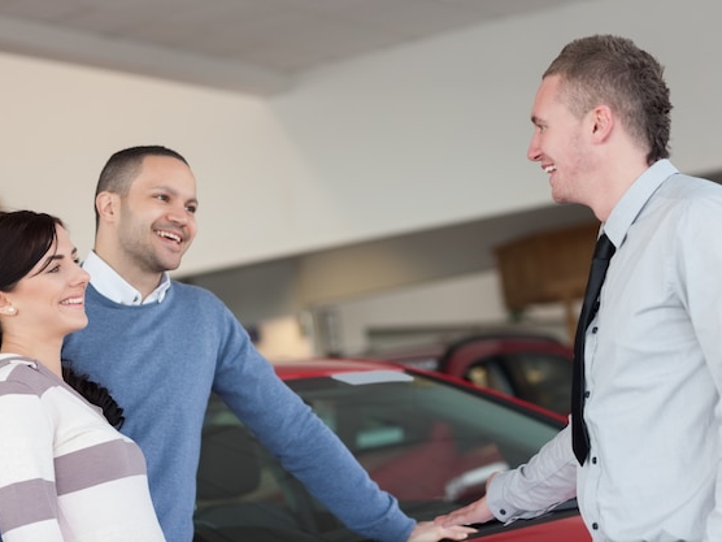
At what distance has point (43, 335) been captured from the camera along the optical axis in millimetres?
2251

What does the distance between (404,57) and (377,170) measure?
75 cm

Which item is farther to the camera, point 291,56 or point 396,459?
point 291,56

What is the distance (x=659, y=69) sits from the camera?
2.07m

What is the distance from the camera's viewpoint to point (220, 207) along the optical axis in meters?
8.84

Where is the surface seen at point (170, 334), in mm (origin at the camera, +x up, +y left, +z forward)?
(-134, 399, 2677)

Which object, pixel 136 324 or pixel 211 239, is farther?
pixel 211 239

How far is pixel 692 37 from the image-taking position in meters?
6.89

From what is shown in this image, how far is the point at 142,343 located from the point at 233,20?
14.7 ft

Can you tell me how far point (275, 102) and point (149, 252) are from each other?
19.4ft

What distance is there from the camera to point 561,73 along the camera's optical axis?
6.75 ft

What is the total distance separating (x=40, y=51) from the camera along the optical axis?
22.2ft

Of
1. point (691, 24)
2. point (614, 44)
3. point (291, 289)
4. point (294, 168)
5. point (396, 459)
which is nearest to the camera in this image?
point (614, 44)

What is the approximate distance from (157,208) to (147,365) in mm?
342

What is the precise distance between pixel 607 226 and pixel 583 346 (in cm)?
19

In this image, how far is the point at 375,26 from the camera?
23.9 ft

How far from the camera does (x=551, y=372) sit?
716 centimetres

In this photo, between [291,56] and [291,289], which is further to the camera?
[291,289]

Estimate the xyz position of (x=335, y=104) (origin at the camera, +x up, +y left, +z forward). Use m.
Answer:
(1.07, 0.16, 8.21)

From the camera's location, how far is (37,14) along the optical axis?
6.49 meters

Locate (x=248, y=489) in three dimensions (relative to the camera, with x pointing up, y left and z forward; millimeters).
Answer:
(-567, 292, 3316)

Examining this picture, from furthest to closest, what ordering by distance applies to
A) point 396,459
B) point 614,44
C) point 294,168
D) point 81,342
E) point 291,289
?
point 291,289
point 294,168
point 396,459
point 81,342
point 614,44

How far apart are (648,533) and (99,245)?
139 cm
